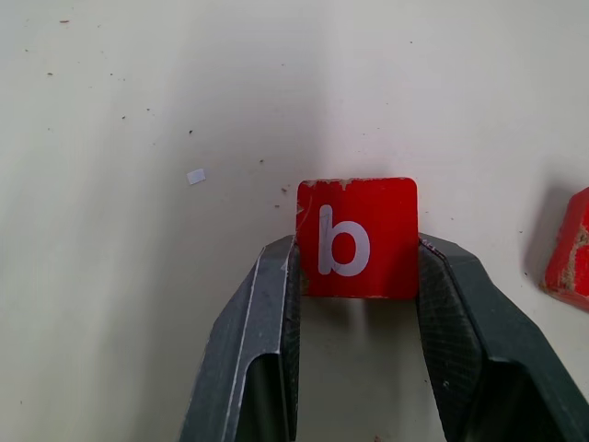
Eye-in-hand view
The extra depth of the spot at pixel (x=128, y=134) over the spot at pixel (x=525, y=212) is 1 in.
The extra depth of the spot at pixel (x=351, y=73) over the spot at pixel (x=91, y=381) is 1 in.
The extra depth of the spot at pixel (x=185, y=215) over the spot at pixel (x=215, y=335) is 2 in.
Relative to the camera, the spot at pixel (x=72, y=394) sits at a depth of 4 in.
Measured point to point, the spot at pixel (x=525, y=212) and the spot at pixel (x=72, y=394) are 6 in apart.
